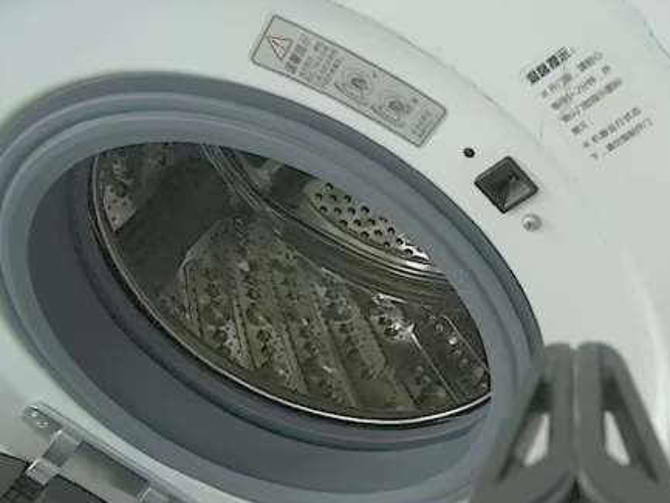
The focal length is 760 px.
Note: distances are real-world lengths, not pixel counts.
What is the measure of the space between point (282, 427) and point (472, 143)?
1.209 ft

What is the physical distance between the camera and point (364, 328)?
34.52 inches

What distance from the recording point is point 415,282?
0.949 metres

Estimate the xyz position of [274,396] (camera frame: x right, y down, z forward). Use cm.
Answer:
(-4.9, 12.0, 66.4)

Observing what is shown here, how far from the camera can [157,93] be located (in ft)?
1.297

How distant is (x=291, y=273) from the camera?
0.904 meters

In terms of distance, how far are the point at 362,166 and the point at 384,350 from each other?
487 millimetres

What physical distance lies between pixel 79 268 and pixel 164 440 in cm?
13.1

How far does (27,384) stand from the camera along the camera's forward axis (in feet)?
1.974

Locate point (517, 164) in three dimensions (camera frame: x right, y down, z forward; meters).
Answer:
(0.081, -0.041, 0.343)

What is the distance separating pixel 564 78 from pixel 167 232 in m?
0.513

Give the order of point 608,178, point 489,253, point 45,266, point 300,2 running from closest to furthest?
point 608,178
point 300,2
point 489,253
point 45,266

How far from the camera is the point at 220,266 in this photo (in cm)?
84.3

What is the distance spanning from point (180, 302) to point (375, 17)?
1.447 feet

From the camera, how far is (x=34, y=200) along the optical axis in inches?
18.75

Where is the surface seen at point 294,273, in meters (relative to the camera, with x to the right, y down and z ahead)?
(-0.042, 0.024, 0.906)

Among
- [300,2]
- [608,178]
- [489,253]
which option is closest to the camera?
[608,178]

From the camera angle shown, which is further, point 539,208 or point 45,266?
point 45,266

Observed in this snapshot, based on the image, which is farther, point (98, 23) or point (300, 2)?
point (98, 23)

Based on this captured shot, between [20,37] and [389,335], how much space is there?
53.5 cm

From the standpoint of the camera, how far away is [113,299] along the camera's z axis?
616 millimetres

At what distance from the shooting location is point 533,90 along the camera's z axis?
11.74 inches
